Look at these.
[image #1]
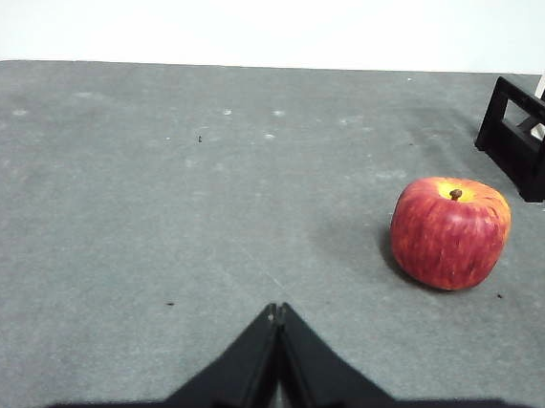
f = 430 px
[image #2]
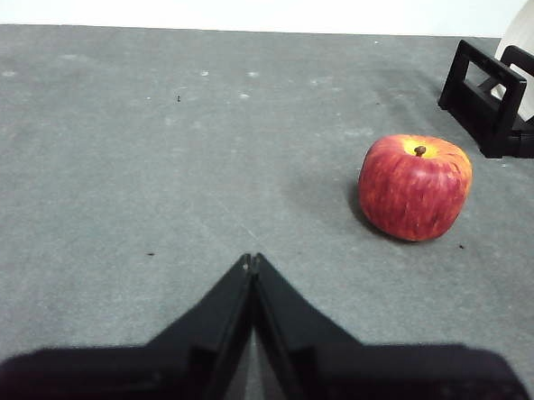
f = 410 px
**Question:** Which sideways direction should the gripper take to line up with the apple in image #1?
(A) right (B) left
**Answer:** A

